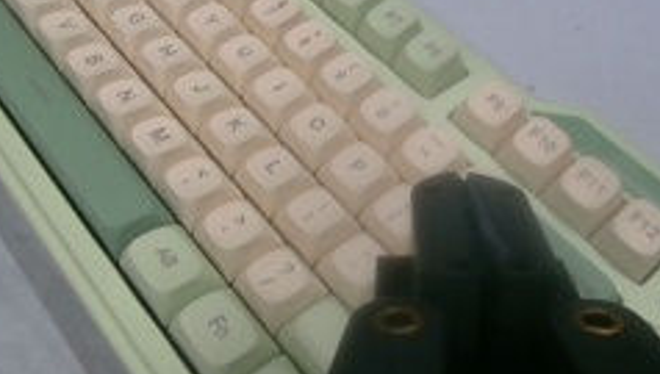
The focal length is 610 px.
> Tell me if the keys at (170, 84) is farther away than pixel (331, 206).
yep
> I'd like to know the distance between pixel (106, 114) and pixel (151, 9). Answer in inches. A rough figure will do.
2 in
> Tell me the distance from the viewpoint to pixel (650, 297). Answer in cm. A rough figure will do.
15 cm
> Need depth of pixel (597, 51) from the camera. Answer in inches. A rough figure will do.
10 in
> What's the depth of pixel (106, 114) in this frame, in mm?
185 mm
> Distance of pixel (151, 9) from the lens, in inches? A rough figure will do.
8 in
